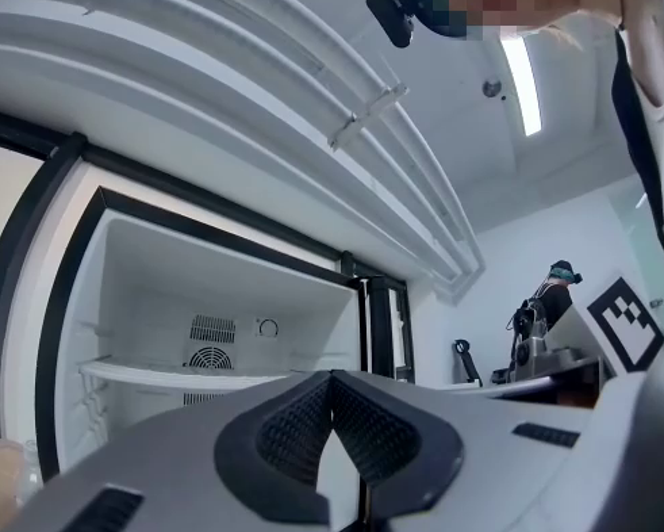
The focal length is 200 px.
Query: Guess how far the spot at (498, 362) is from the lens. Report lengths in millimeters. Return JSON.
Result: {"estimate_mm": 1819}
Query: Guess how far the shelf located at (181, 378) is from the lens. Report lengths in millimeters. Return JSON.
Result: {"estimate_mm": 196}
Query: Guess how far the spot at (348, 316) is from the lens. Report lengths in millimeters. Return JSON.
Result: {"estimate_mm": 353}
